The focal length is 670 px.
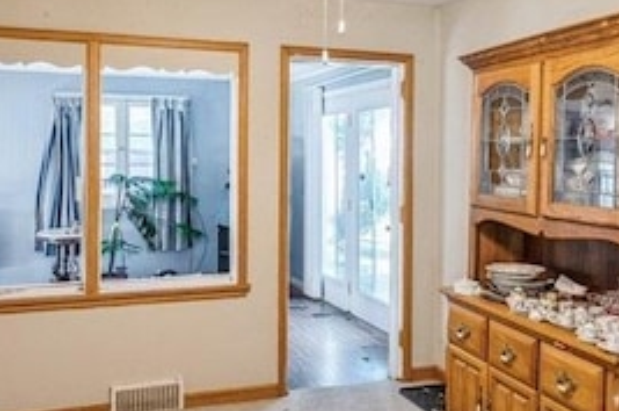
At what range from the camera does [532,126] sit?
9.24ft

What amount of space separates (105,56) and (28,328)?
1.52m

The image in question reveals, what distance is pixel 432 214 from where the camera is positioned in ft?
14.5

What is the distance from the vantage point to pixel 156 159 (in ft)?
22.1

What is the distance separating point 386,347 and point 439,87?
6.90 feet

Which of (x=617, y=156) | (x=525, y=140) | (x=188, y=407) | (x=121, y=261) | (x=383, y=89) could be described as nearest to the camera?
(x=617, y=156)

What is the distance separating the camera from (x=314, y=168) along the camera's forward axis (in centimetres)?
694

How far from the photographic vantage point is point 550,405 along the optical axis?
2664mm

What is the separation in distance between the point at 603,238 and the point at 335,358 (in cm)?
285

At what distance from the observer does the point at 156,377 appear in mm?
3902

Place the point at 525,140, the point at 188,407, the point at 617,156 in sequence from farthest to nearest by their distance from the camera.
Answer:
the point at 188,407, the point at 525,140, the point at 617,156

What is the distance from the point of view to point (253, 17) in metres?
3.95

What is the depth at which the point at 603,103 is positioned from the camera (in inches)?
98.8

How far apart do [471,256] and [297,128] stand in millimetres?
4271

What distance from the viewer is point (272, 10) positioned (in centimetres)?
398

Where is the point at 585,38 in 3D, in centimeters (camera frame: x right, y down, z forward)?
(104, -64, 248)

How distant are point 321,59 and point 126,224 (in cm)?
333

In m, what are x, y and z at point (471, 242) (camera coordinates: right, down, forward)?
(0.82, 0.18, 3.41)

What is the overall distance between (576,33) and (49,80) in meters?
5.24

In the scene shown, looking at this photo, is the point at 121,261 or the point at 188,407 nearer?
the point at 188,407

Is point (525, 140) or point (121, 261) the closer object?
point (525, 140)

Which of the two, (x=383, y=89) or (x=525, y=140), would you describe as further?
(x=383, y=89)

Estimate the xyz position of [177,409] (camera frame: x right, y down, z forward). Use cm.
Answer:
(-75, 114, 391)
